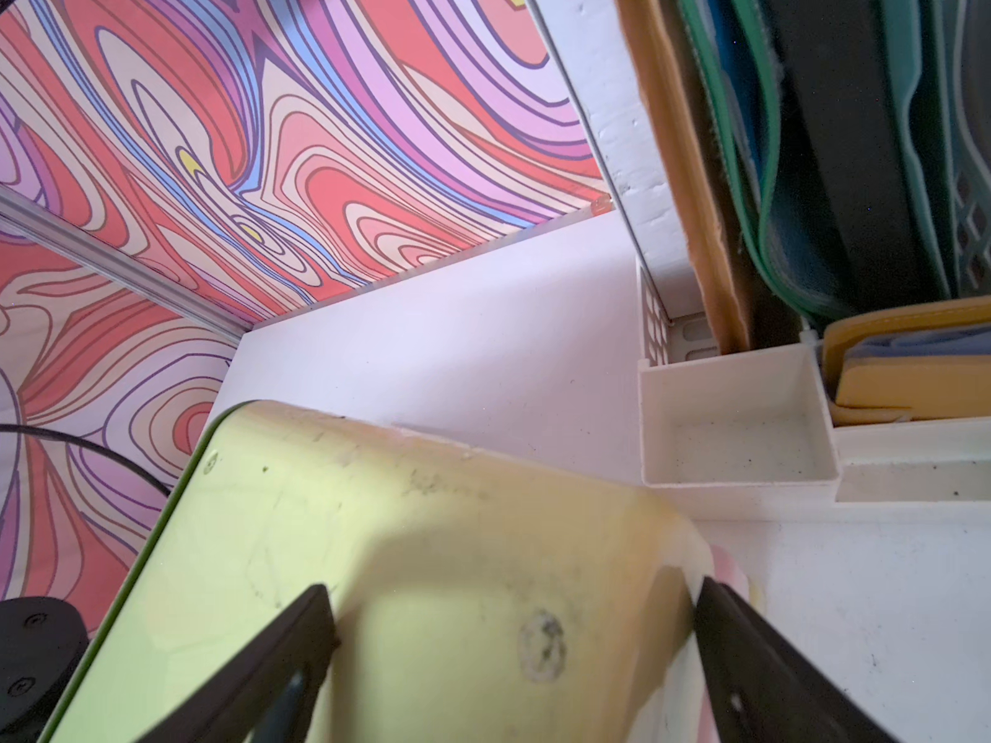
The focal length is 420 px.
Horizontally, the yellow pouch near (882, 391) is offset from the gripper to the right.
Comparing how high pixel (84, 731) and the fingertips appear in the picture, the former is lower.
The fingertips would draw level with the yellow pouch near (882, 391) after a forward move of 9.5 cm.
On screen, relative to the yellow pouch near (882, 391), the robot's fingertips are lower.
